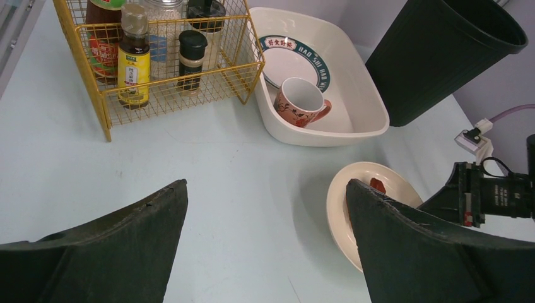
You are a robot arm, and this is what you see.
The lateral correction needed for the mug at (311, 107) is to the right.
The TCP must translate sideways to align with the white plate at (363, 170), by 175 mm right.
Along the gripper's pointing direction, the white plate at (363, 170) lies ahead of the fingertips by 214 mm.
